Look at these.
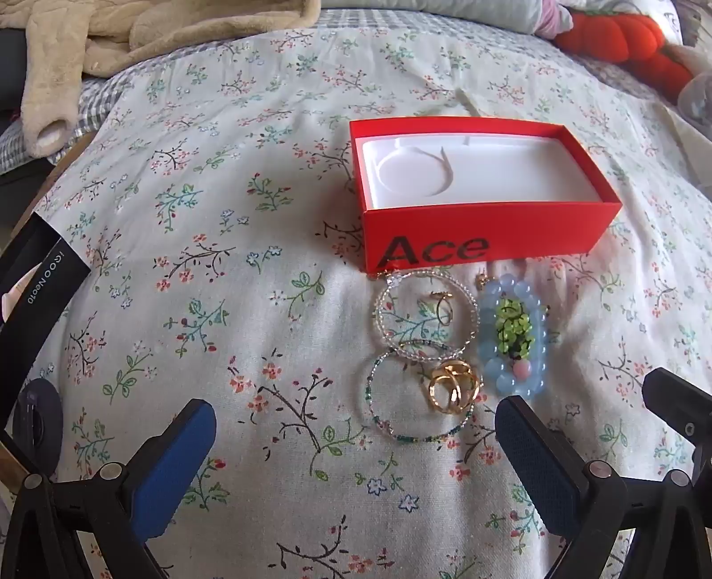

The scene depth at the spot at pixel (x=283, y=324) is 7.5 in.
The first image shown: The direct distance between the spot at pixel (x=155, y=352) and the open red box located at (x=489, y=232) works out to 8.6 in.
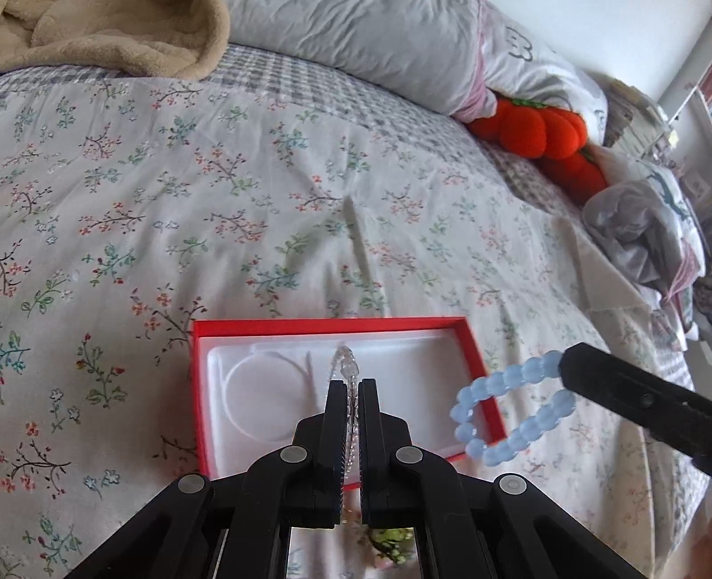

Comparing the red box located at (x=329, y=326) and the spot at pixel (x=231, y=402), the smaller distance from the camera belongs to the spot at pixel (x=231, y=402).
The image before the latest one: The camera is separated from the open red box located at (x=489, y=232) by 7.3 in.
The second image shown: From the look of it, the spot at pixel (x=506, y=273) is 16.9 in from the camera.
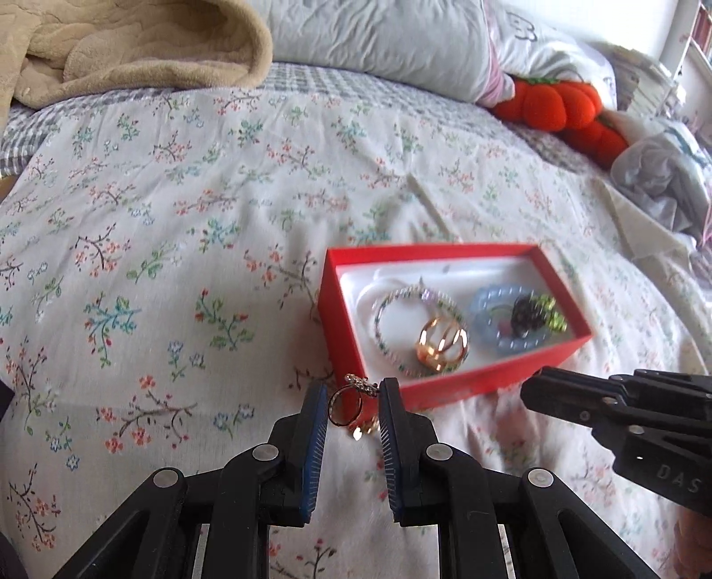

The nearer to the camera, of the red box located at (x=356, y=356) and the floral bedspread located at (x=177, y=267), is the red box.
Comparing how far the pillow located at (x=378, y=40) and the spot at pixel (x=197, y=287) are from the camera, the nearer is the spot at pixel (x=197, y=287).
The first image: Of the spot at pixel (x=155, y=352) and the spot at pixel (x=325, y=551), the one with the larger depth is the spot at pixel (x=155, y=352).
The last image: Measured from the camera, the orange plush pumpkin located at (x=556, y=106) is 24.2 in away.
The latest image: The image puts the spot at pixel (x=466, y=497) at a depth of 2.4 in.
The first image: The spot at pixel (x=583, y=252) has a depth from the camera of 8.3 in.
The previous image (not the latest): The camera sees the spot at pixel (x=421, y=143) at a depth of 17.8 in.
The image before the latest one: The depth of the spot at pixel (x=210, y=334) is 6.4 in.
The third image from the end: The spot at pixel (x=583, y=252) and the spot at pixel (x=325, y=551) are 10.4 in apart.
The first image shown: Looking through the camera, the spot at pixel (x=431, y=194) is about 7.9 in away.
